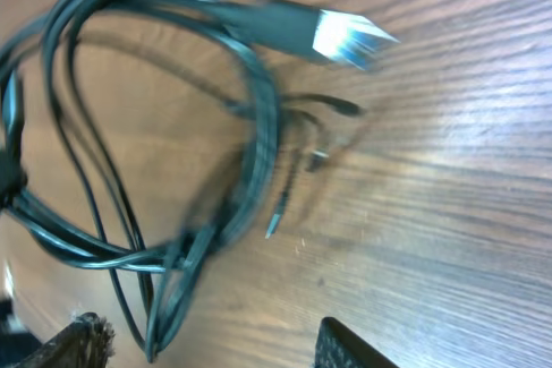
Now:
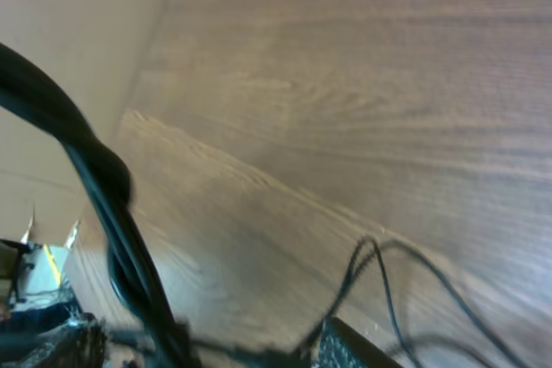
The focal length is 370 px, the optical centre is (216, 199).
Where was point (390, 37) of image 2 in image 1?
out of view
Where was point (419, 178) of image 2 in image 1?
[286, 78]
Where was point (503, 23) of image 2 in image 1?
out of view
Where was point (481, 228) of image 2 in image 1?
[356, 103]
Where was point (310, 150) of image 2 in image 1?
[181, 94]
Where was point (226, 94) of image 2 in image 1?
[85, 72]
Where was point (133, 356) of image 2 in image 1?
out of view
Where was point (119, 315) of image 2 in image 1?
hidden
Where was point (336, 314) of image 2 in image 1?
[265, 246]
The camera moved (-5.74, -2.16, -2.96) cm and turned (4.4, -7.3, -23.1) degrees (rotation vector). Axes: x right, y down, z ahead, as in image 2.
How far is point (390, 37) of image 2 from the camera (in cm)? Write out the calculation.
In image 1: out of view, so can't triangulate
Depth ≈ 39.4 cm
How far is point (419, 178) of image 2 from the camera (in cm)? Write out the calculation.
In image 1: (286, 78)
Lens distortion: small
Without the rotation = (286, 78) rotated by (-4.4, 7.3, 23.1) degrees = (371, 151)
Disparity in x = 371 - 419 = -48 px
Pixels from centre = 371 - 216 = 155 px
Depth = (focal length * move right - pixels from centre * move ahead) / disparity = (370 * (-5.74) - 155 * (-2.96)) / (-48) = (-2123.8 - (-458.8)) / (-48) = -1665 / (-48) = 34.7 cm
